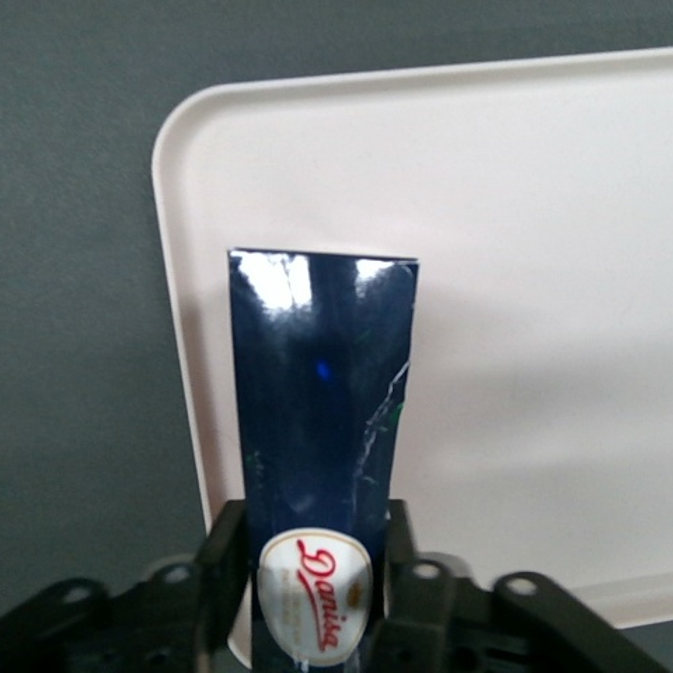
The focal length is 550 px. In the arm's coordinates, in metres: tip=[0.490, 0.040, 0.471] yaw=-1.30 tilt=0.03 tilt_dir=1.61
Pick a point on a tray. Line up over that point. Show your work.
Tray: pixel (579, 447)
Going straight down, the gripper lands at: (308, 517)
Gap right in the picture ≈ 0.109 m
Gap up in the picture ≈ -0.003 m
Picture right, in the arm's axes = (cos(yaw), sin(yaw)) = (cos(-1.30), sin(-1.30)) = (0.267, -0.964)
Picture up, in the arm's axes = (-sin(yaw), cos(yaw)) = (0.964, 0.267)
Move = gap right × picture right + gap up × picture up = 0.109 × (0.267, -0.964) + (-0.003) × (0.964, 0.267) = (0.026, -0.106) m
Goal = tip + move = (0.490, 0.040) + (0.026, -0.106) = (0.516, -0.066) m
Length of the move = √(0.026² + (-0.106)²) = 0.109 m
Lined up before moving (within 0.02 m)? 0.109 ≥ 0.02, so no
